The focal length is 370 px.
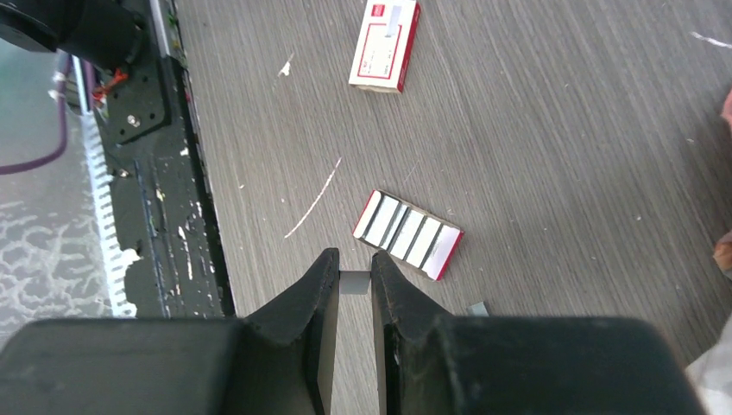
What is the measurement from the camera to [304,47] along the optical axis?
0.316m

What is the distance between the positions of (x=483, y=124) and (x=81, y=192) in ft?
1.313

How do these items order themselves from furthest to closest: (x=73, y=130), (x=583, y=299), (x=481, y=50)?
(x=73, y=130), (x=481, y=50), (x=583, y=299)

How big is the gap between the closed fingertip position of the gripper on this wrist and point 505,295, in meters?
0.145

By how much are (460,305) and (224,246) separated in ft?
0.666

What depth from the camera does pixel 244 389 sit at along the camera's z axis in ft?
0.134

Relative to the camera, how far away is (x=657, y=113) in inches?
8.98

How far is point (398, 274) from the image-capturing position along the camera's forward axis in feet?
0.371

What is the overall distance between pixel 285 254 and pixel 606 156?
0.240 meters

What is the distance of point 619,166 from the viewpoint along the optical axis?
0.233 meters

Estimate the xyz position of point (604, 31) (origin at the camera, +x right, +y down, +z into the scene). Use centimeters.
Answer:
(15.9, -11.8, 24.1)

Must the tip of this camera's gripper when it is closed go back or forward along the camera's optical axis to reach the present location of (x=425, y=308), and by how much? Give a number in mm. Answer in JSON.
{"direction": "back", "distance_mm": 63}

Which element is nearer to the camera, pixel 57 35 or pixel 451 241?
pixel 451 241

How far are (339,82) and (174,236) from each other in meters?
0.205

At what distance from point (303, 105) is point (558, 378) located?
306 millimetres

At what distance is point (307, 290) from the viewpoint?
0.099 meters

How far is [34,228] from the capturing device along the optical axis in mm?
406

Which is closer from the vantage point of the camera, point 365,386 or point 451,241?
point 451,241

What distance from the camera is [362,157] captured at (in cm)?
29.0

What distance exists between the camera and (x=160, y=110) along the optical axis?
1.153ft

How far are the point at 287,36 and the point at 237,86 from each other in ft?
0.207

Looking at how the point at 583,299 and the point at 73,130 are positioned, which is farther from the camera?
the point at 73,130

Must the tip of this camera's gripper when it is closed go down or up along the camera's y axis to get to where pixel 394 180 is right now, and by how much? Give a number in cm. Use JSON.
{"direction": "up", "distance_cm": 4.2}

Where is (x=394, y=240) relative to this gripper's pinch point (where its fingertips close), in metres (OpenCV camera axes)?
(0.027, 0.003, 0.123)

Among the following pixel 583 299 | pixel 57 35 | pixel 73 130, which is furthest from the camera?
pixel 73 130

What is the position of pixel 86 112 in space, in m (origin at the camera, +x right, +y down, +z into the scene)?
(-0.294, -0.106, 0.395)

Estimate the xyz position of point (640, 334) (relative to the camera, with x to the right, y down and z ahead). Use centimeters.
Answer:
(2.5, 1.1, 3.3)
